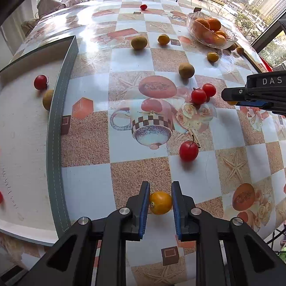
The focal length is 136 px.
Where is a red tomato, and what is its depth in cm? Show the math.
Location: (188, 150)
Opposite edges: (179, 157), (198, 143)
Apparent size = √((198 - 179)² + (157 - 143)²) = 24 px
Actual size ≈ 2.6 cm
Depth = focal length × actual size / apparent size = 136 × 2.6 / 24 = 14.7 cm
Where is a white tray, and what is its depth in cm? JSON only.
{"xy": [56, 141], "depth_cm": 11.6}
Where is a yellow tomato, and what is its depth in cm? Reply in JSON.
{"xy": [160, 202], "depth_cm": 10.4}
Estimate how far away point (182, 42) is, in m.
0.210
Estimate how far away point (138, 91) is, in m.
0.165
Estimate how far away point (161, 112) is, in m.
0.165
